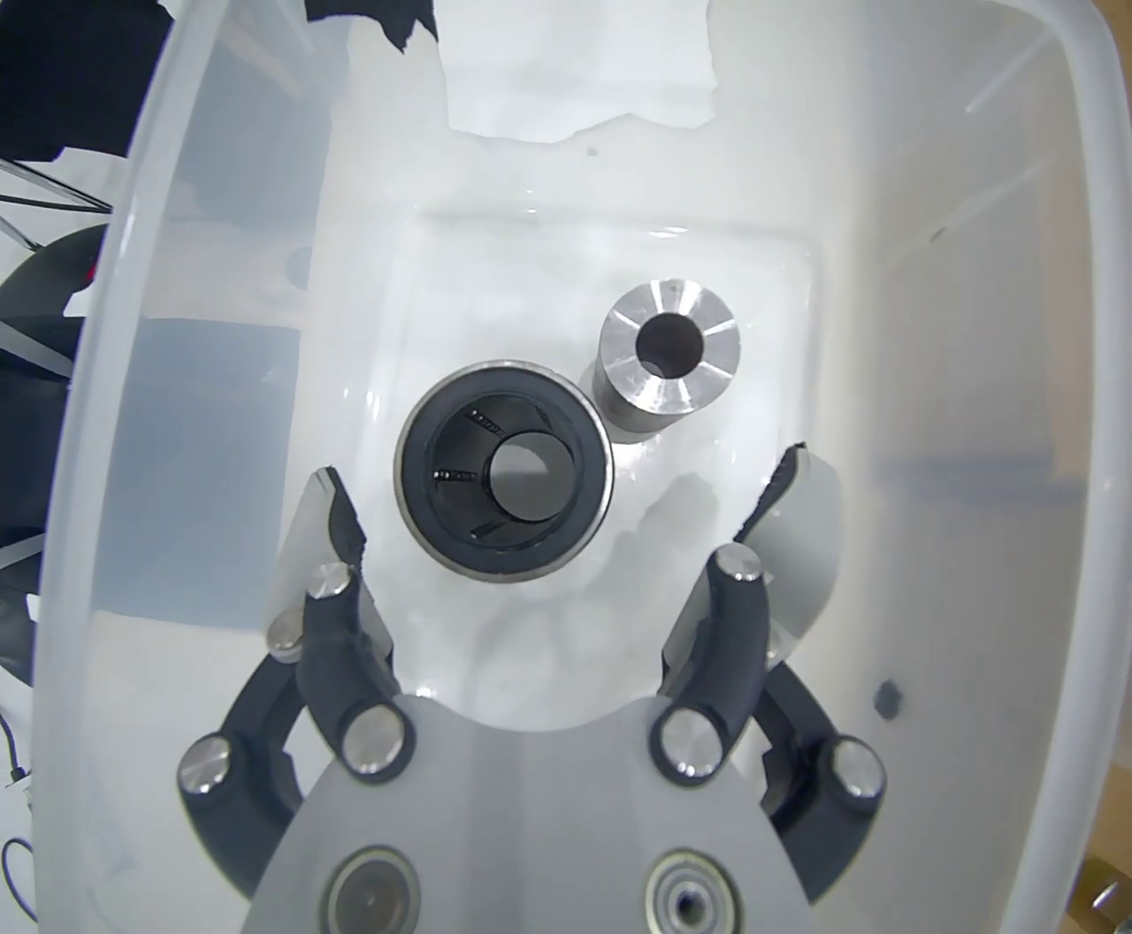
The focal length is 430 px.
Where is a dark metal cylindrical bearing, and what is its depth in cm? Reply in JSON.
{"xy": [505, 455], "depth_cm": 16.7}
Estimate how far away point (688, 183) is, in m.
0.147
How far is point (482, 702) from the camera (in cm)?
16.1
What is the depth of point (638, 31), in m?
0.175
